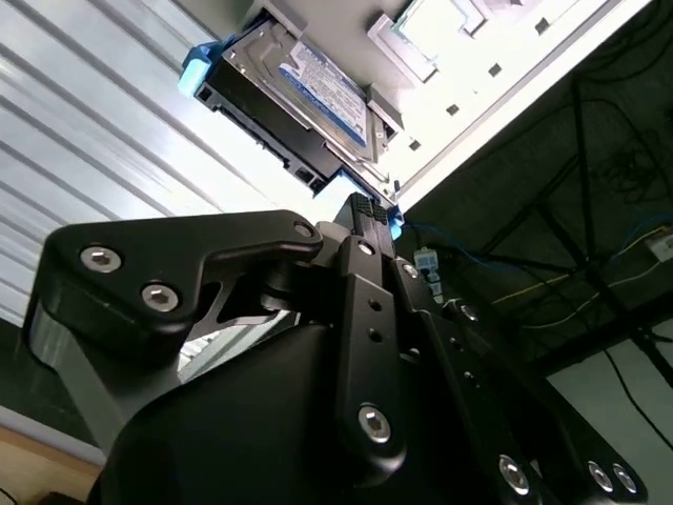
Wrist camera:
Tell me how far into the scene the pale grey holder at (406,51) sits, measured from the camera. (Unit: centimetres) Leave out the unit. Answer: 28.6
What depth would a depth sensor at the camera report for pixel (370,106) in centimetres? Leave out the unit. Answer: 28.1
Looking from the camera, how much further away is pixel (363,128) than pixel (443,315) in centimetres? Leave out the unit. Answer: 12.0
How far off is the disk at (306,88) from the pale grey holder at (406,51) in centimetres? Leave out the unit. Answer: 11.5
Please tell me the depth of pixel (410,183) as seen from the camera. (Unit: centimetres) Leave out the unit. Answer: 36.1
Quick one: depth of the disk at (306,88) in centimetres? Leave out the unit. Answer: 20.9
